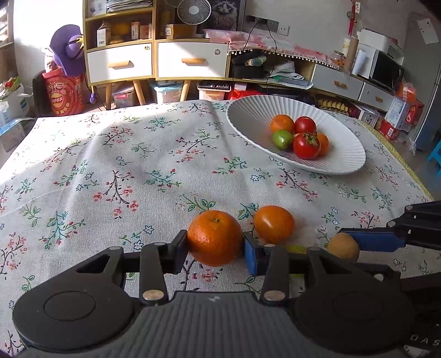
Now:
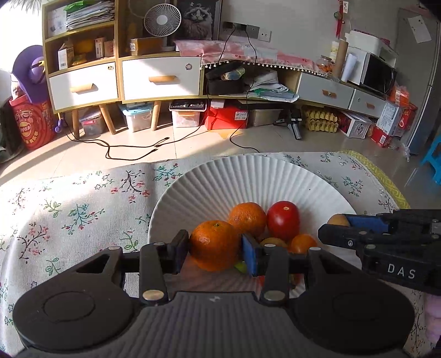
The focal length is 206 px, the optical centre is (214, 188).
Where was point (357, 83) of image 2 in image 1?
[367, 76]
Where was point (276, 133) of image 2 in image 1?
hidden
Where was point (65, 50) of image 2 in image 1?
[104, 29]
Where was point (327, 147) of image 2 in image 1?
hidden
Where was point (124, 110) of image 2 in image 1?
[155, 87]
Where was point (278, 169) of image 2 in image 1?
[298, 106]
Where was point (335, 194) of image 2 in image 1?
[337, 122]
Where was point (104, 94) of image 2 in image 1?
[139, 71]
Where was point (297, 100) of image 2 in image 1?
[311, 88]
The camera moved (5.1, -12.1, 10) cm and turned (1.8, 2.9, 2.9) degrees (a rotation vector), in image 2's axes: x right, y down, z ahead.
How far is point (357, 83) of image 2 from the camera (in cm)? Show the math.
Match in image 1: (367, 76)
Lens distortion: too large to triangulate
Depth by eye ≈ 97.8 cm
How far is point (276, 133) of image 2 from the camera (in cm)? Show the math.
Match in image 1: hidden, so can't triangulate
Depth by eye ≈ 110.7 cm
